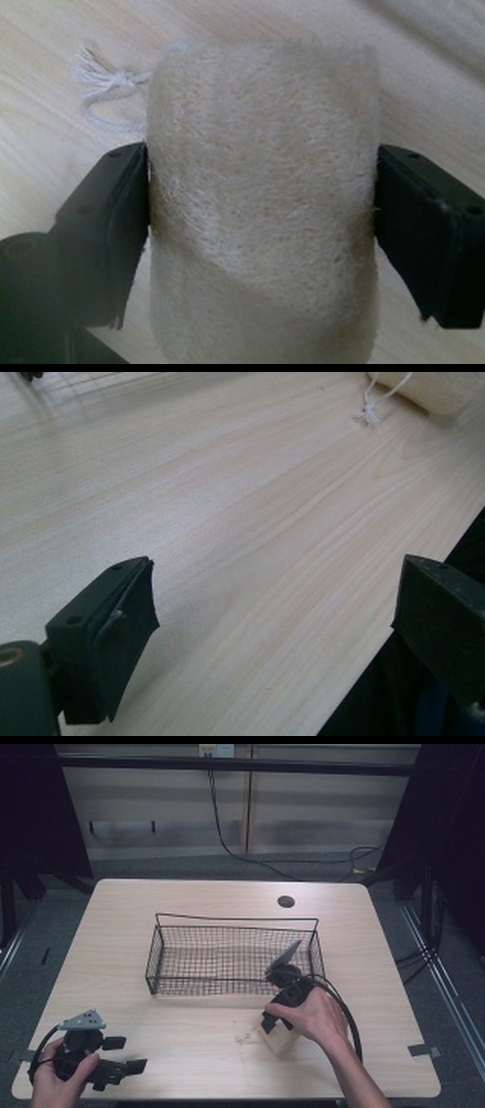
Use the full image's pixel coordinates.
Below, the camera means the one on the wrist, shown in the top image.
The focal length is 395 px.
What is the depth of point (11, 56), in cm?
16.1
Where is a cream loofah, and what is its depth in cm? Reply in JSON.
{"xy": [261, 201], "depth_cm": 7.9}
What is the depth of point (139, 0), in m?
0.140
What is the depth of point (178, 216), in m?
0.084
